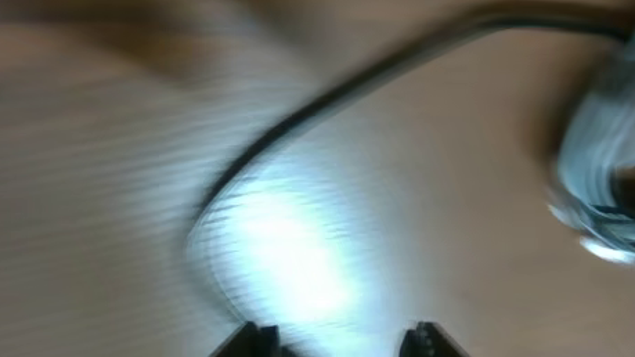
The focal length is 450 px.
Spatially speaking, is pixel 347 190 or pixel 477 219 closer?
pixel 347 190

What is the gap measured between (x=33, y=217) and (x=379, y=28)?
11.9 centimetres

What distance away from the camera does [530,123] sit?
16.5 cm

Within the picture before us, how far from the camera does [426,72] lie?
14.6 centimetres

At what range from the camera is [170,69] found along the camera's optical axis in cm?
12.8

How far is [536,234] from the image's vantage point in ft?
0.631

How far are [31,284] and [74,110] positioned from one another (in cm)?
6.1

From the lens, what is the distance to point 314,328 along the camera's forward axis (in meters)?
0.185

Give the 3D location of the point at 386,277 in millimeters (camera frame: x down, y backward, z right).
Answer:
(40, -182, 28)

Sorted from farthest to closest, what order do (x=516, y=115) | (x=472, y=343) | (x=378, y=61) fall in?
(x=472, y=343) → (x=516, y=115) → (x=378, y=61)

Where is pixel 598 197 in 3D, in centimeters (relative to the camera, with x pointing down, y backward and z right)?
(0.8, -18.6, 12.1)

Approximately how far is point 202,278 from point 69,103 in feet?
0.235

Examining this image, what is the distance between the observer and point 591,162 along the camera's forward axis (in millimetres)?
179

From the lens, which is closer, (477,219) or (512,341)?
(477,219)

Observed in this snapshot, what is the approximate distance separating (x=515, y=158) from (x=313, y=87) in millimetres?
86

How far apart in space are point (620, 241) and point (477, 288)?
0.074m

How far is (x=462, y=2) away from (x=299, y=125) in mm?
64

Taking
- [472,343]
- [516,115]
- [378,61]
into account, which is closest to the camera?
[378,61]

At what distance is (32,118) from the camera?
0.125 m

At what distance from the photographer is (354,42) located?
0.448 ft

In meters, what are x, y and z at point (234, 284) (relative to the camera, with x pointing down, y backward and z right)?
(0.039, -0.166, -0.030)

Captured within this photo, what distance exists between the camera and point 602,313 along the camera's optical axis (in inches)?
9.15
